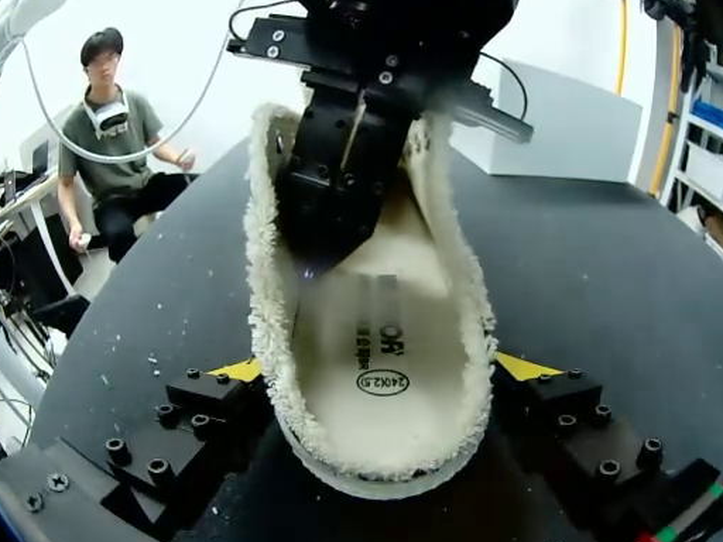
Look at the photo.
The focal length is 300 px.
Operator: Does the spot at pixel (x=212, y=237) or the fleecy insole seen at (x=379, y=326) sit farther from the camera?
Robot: Probably the spot at pixel (x=212, y=237).
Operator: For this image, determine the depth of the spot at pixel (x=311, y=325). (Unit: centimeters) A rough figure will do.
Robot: 12 centimeters, roughly.
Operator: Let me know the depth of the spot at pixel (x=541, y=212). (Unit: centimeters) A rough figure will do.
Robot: Somewhere near 24 centimeters.
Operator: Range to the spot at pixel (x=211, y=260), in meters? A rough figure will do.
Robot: About 0.20 meters.
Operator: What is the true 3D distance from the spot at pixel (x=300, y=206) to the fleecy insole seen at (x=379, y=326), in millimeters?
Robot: approx 59 millimeters
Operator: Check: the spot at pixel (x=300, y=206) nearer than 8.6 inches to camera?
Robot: yes
